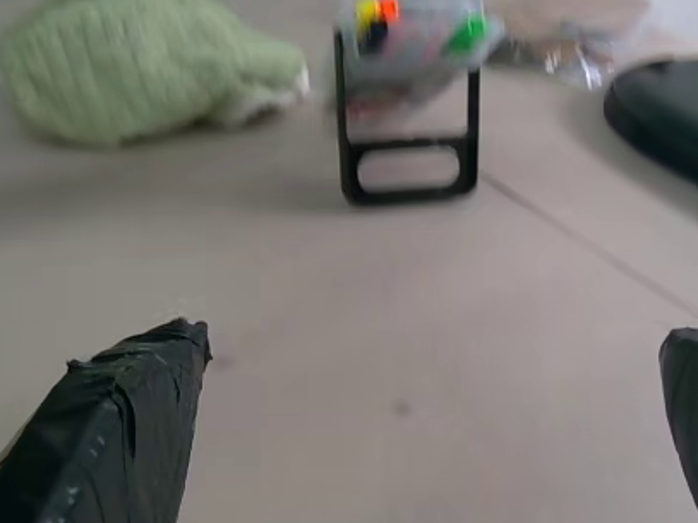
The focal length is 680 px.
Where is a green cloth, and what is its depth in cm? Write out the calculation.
Pixel: (114, 62)
Edges: (2, 81), (260, 34)
Span in pixels = √((260 - 2)² + (81 - 34)²) = 262 px
Real span ≈ 14.8 cm
Distance = focal length × real span / span in pixels = 680 × 14.8 / 262 = 38.4 cm
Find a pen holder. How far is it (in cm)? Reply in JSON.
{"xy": [463, 146], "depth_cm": 34.4}
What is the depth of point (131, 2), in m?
0.381
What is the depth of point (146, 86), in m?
0.371
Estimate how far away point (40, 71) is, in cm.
36.2
